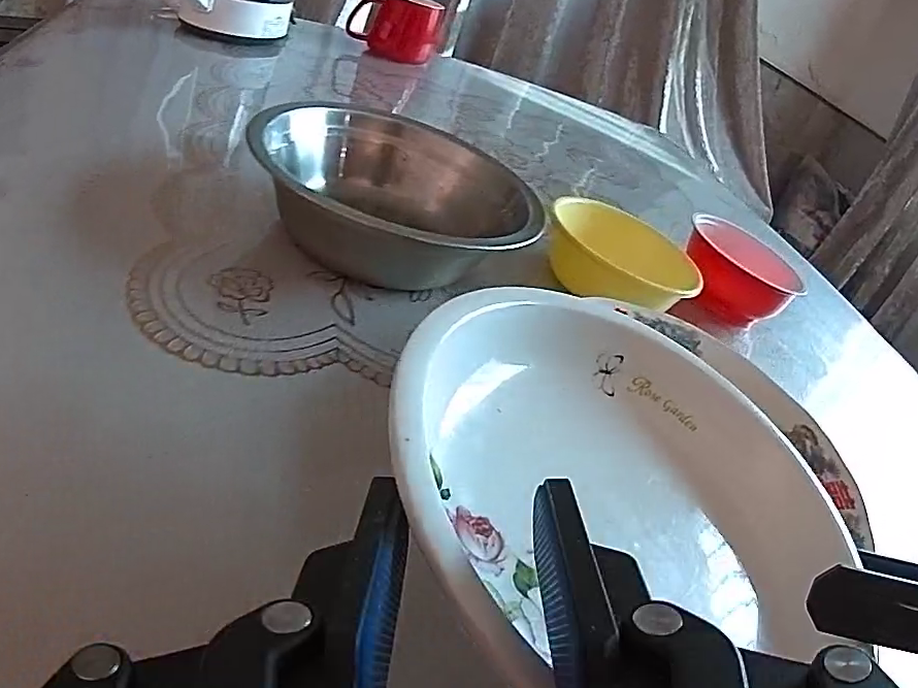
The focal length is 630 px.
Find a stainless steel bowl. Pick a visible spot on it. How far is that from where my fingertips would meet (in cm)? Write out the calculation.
Where the fingertips would meet: pixel (466, 493), depth ≈ 13.1 cm
Stainless steel bowl: pixel (384, 198), depth ≈ 39.3 cm
Ahead = object depth - fingertip depth = 39.3 - 13.1 = 26.2 cm
Right of the fingertips ≈ -5.3 cm
Down from the fingertips ≈ -11.7 cm
Straight-line distance = √(ahead² + right² + down²) = √(26.2² + (-5.3)² + (-11.7)²) = 29.2 cm
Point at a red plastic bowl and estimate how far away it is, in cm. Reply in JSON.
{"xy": [751, 282], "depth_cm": 45.1}
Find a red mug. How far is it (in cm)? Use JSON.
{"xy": [407, 21], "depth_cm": 74.7}
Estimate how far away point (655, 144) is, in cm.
96.5
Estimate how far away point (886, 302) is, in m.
2.21
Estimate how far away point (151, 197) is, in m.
0.33
